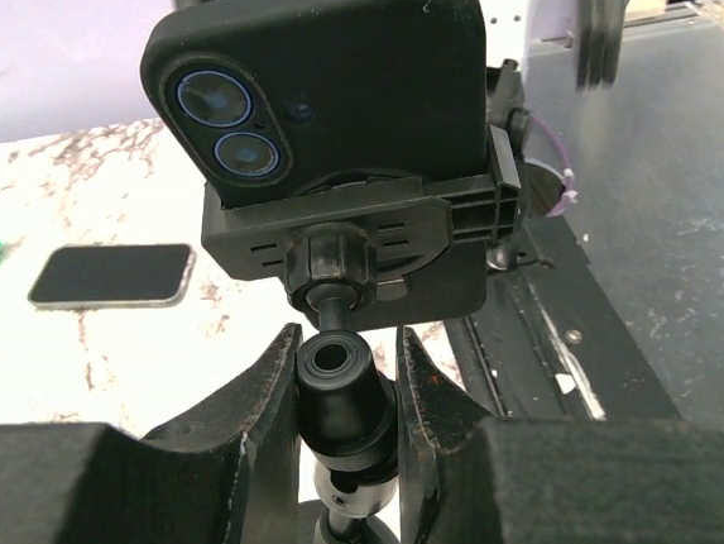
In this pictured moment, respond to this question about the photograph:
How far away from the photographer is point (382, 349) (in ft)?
1.362

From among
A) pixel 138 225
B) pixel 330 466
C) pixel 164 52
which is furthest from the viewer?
pixel 138 225

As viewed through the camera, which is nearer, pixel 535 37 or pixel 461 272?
pixel 461 272

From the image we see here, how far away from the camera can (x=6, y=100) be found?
65.8cm

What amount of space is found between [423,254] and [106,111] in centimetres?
68.8

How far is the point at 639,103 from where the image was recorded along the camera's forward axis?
1.989 ft

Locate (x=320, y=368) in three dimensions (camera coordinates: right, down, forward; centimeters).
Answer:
(-1.0, 2.3, 12.0)

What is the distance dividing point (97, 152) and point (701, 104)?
2.492 feet

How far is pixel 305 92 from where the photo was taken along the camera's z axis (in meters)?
0.110

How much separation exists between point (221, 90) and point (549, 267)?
40.3cm

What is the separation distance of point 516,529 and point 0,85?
81.6 cm

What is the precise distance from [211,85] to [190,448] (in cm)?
7.6

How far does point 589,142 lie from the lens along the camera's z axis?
1.850 ft

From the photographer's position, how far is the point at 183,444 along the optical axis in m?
0.065

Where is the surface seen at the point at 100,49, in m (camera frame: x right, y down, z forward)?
(-0.330, -0.280, 0.630)

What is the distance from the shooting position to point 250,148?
120mm

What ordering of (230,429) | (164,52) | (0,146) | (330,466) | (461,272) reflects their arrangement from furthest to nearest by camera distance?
(0,146) > (461,272) > (330,466) > (164,52) > (230,429)

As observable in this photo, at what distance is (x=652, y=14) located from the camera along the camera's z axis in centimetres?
73.0

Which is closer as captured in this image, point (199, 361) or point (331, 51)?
point (331, 51)

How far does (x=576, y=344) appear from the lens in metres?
0.400

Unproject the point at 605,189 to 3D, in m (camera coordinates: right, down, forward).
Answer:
(0.257, -0.087, 0.513)

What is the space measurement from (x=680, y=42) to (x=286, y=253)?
79.4 cm
